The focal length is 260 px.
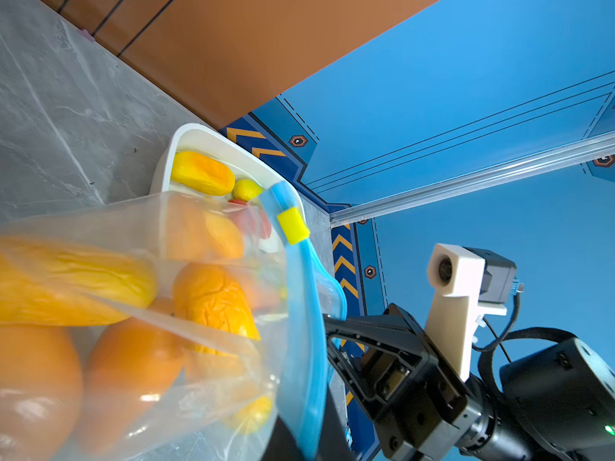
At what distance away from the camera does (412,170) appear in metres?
0.786

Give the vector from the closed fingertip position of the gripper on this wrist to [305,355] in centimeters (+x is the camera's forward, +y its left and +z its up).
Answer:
(-1.6, 0.1, 1.3)

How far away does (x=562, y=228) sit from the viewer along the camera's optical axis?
0.698m

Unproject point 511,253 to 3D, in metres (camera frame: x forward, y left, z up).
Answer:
(0.744, -0.593, -0.061)

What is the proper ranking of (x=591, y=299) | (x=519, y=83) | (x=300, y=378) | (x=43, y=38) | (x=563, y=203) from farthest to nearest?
(x=563, y=203) > (x=591, y=299) > (x=519, y=83) > (x=43, y=38) > (x=300, y=378)

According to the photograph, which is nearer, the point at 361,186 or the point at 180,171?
the point at 180,171

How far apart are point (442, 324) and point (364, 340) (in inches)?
2.53

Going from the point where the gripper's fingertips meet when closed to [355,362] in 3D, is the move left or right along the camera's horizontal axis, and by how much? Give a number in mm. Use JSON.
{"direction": "right", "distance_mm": 39}

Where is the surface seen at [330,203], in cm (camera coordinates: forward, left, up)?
(96.1, -8.7, 9.4)

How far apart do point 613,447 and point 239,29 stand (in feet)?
1.843

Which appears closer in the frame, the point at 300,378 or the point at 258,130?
the point at 300,378

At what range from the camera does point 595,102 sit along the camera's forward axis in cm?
56.7

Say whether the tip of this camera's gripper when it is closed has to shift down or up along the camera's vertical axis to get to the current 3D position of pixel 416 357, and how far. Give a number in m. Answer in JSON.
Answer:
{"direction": "down", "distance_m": 0.037}

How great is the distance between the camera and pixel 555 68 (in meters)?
0.485

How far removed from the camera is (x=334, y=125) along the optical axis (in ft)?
1.935

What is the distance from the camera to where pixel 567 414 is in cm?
17.8

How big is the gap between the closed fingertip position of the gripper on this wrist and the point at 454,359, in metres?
0.147

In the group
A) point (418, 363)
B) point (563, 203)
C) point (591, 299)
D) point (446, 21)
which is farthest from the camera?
point (563, 203)

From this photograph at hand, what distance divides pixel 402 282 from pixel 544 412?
71.3 cm

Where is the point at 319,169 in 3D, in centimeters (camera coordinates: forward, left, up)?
(75.2, -3.4, 16.9)

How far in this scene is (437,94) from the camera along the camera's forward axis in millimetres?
528

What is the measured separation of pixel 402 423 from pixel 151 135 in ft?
1.556

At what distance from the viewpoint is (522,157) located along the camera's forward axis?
0.745m

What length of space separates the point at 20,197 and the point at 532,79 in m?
0.821

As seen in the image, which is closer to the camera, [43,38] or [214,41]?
[43,38]

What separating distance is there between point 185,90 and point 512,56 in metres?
0.598

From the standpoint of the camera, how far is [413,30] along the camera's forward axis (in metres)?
0.405
